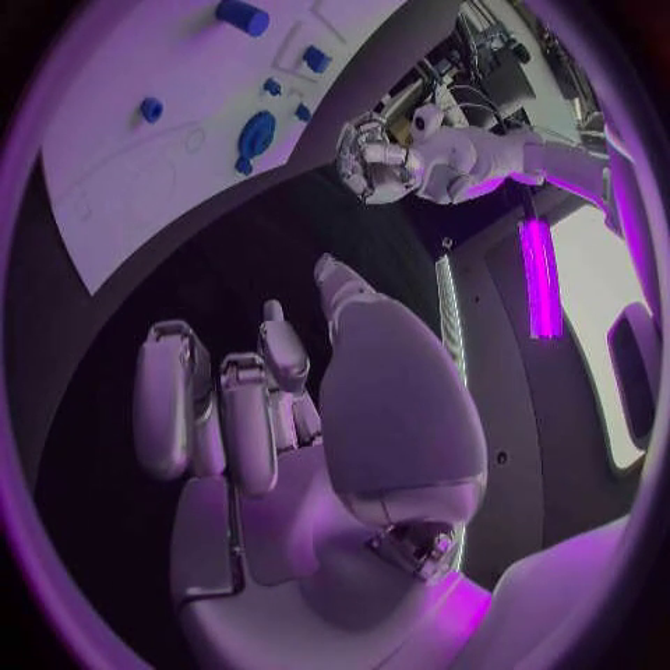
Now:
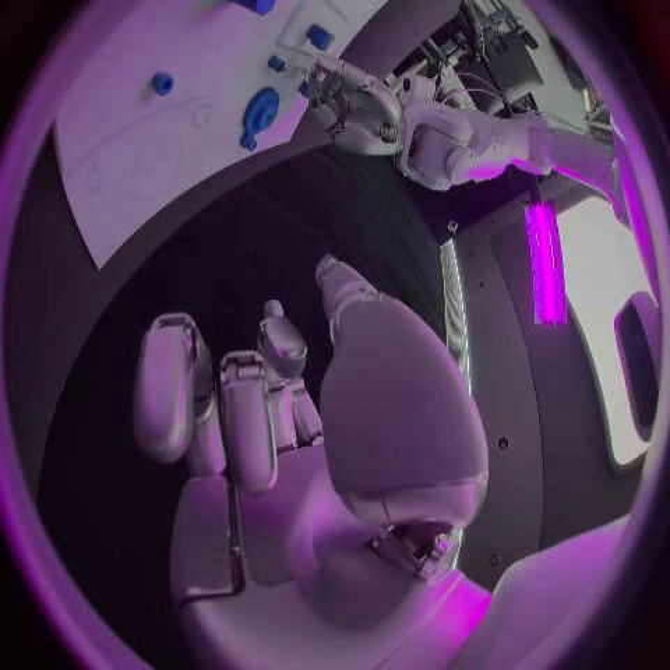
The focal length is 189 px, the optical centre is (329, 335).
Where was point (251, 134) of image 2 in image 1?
[247, 158]
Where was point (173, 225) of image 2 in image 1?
[168, 249]
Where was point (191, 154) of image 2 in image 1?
[185, 180]
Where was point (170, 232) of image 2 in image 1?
[165, 257]
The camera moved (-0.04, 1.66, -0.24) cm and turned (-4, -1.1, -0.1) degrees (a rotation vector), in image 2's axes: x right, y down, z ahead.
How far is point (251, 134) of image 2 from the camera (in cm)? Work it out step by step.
In image 1: (247, 158)
Lens distortion: too large to triangulate
Estimated depth ≈ 20.0 cm
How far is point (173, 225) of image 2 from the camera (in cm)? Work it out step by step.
In image 1: (168, 249)
Lens distortion: too large to triangulate
Estimated depth ≈ 21.5 cm
